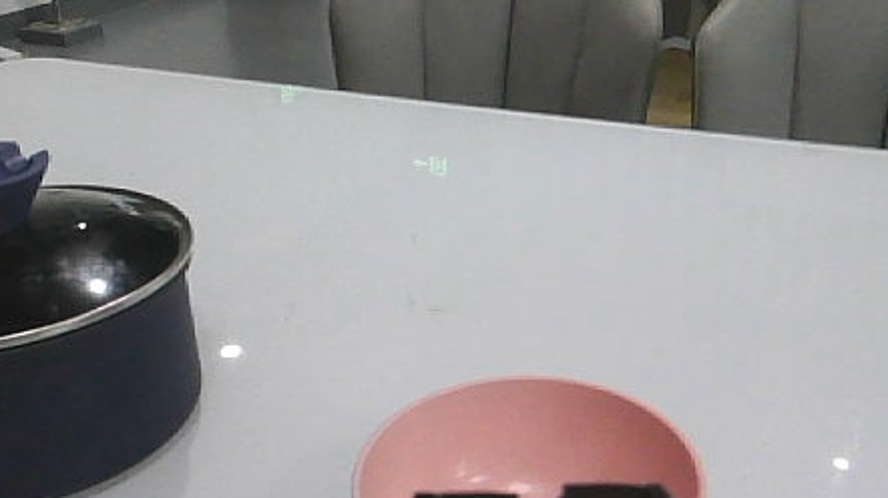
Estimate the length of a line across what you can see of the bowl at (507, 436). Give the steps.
True size ≈ 13.4 cm
Edge pixels: (356, 469), (697, 464)
Apparent size = sqrt((697 - 356)^2 + (469 - 464)^2) = 341 px
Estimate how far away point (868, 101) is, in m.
1.264
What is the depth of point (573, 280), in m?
0.653
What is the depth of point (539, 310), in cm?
61.8
